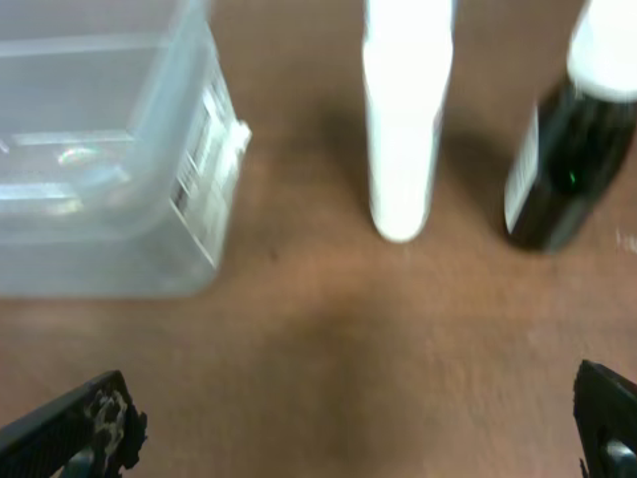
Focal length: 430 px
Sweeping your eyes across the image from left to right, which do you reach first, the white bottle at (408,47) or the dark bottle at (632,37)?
The white bottle.

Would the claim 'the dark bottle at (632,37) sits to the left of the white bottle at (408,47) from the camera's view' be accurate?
No.

